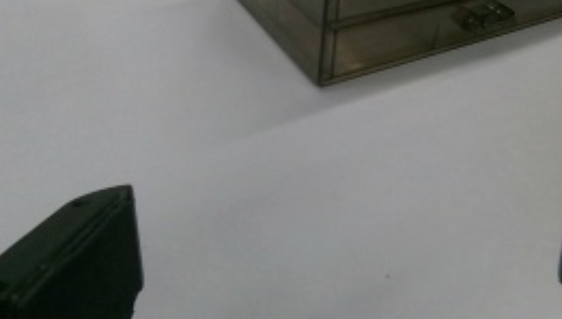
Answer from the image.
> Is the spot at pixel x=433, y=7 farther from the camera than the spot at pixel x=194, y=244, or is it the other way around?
The spot at pixel x=433, y=7
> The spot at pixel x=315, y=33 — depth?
24.5 centimeters
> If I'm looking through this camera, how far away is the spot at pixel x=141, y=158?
22.4 centimeters
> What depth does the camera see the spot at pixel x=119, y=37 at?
29.7 centimeters
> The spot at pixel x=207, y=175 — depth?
21.7 centimeters
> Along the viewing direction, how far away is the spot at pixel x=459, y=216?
20.1 centimeters
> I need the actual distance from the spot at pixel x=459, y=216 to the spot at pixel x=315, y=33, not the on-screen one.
11.7 centimeters
